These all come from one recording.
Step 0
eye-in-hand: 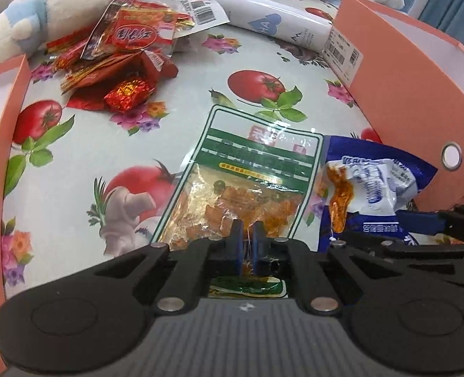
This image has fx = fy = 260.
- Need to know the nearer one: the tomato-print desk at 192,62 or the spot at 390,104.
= spot at 390,104
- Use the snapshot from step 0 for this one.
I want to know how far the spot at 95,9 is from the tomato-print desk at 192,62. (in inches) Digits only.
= 6.7
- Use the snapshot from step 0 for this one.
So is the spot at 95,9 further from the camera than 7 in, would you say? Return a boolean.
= True
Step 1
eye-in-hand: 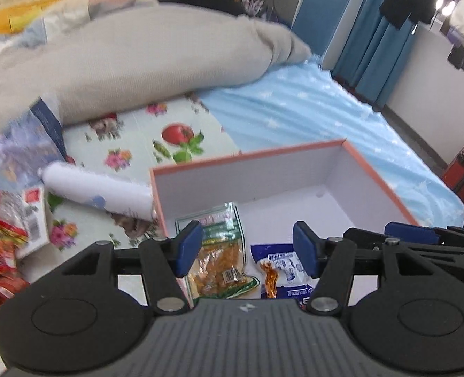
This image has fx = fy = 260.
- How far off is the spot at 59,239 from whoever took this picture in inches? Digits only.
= 13.6
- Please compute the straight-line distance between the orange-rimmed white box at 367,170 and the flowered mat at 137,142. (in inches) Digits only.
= 17.2
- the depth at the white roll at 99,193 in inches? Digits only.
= 14.2
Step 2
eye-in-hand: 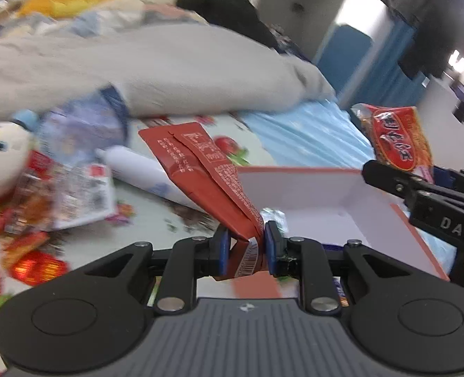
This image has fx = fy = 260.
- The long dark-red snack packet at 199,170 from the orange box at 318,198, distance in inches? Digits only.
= 16.7
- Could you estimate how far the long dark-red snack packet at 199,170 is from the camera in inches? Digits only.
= 6.4
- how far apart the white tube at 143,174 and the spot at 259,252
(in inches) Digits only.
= 13.2
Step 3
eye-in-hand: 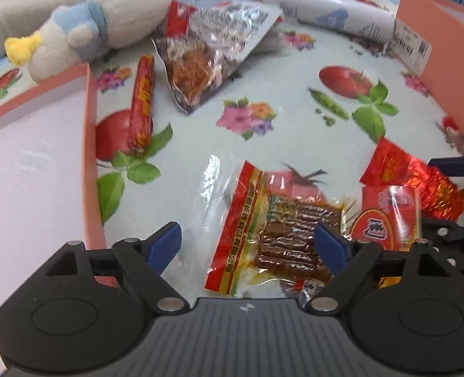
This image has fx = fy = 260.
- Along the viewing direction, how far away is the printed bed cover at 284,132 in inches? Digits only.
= 9.1
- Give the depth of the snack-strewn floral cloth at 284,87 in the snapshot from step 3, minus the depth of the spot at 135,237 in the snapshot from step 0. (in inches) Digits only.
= 3.5
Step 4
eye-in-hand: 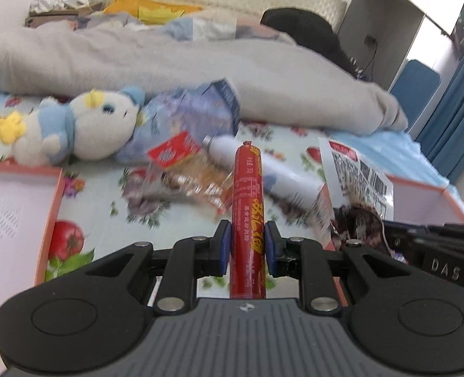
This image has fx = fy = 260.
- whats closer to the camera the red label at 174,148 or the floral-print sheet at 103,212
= floral-print sheet
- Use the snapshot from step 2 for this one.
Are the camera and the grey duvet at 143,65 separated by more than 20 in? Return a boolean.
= True
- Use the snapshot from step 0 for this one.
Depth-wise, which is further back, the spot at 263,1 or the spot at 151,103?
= spot at 263,1
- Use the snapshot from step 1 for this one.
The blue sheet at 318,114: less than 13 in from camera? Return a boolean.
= False
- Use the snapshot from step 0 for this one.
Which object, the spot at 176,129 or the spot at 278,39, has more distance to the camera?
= spot at 278,39
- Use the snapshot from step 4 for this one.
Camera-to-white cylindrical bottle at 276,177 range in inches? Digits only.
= 17.8
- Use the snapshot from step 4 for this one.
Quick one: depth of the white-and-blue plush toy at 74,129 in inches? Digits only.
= 13.7
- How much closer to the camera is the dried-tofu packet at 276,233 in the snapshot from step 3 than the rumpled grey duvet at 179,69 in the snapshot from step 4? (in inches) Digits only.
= 16.8
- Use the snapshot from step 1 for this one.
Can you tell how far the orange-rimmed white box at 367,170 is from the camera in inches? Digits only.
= 15.6
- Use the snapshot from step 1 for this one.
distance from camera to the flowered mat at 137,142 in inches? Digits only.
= 19.8
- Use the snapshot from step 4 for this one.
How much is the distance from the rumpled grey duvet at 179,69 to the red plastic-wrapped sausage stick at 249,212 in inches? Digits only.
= 21.9
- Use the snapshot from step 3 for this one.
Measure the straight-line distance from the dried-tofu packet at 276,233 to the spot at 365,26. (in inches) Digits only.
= 13.8
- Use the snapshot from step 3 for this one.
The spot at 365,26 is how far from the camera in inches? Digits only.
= 12.0
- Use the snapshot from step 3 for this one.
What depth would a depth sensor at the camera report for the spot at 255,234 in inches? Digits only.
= 6.9
